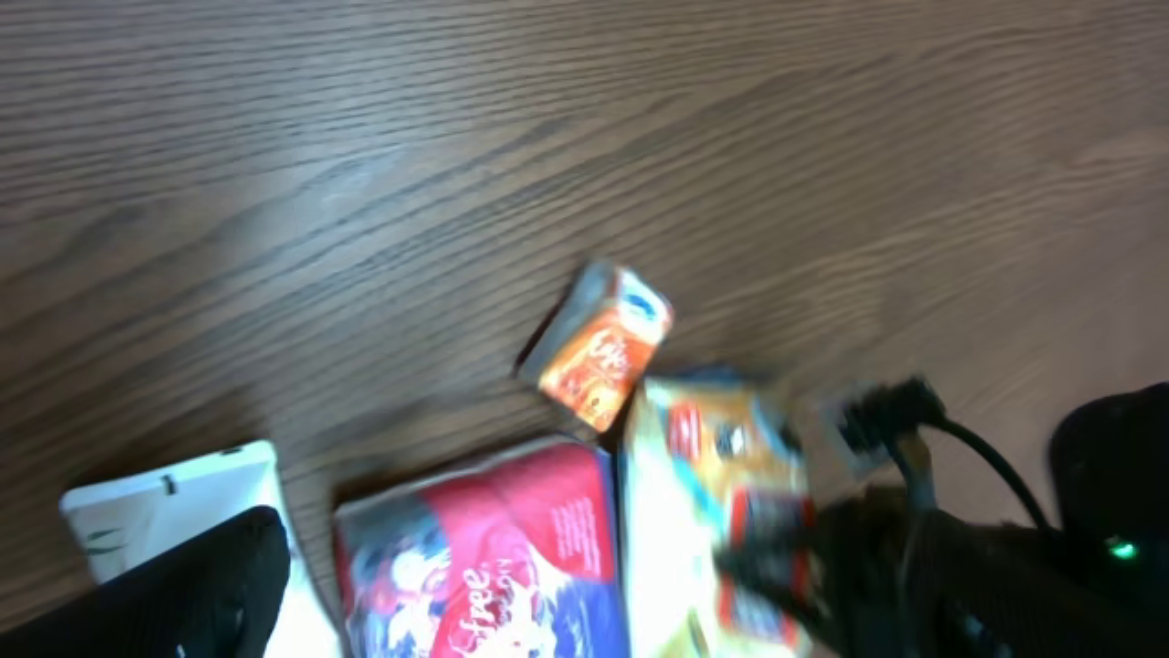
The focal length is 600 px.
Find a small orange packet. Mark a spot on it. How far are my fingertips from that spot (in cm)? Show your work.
Where the fingertips would meet: pixel (580, 541), depth ≈ 9.5 cm
Small orange packet: pixel (587, 362), depth ≈ 29.2 cm
Ahead = object depth - fingertip depth = 29.2 - 9.5 = 19.7 cm
Right of the fingertips ≈ 0.1 cm
Down from the fingertips ≈ -1.8 cm
Total distance = √(ahead² + right² + down²) = √(19.7² + 0.1² + (-1.8)²) = 19.8 cm
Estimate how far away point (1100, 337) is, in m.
0.627
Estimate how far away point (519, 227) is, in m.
0.293
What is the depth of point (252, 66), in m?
0.232
